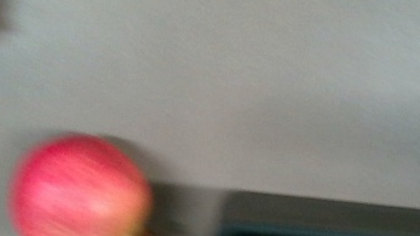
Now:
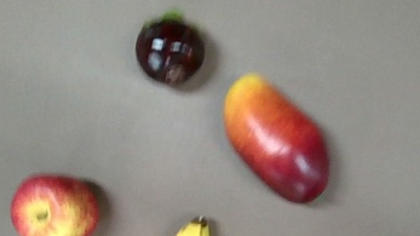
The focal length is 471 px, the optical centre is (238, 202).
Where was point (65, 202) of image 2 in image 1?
out of view
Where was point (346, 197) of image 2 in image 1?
[18, 16]
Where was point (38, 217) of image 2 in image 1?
out of view
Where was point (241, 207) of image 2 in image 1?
out of view
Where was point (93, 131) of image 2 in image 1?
out of view
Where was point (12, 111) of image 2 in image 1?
out of view
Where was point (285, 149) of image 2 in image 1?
out of view
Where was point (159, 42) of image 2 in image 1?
out of view
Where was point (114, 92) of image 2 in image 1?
out of view
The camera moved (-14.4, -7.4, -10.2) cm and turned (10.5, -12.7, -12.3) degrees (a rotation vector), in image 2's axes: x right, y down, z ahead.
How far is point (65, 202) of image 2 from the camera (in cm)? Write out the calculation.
Match in image 1: out of view, so can't triangulate
Estimated depth ≈ 41.7 cm
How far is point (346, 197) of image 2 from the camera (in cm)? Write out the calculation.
Match in image 1: (18, 16)
Lens distortion: small
Corrected for the turn = (18, 16) rotated by (-10.5, 12.7, 12.3) degrees = (173, 92)
Disparity in x = 173 - 346 = -173 px
Pixels from centre = 173 - 238 = -65 px
Depth = (focal length × move right - pixels from centre × move ahead) / disparity = (471 × (-14.4) - (-65) × (-10.2)) / (-173) = (-6782.4 - 663) / (-173) = -7445.4 / (-173) = 43.0 cm
